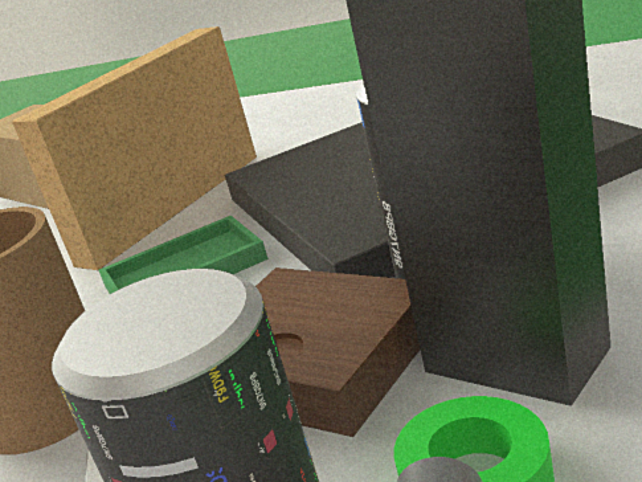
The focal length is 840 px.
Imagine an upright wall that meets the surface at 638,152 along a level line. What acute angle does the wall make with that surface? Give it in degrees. 0
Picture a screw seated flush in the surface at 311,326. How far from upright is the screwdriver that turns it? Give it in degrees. 0
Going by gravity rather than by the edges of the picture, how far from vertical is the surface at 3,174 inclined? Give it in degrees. 0
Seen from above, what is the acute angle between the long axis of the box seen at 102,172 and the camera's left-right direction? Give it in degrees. 57
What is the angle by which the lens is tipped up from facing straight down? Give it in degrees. 65
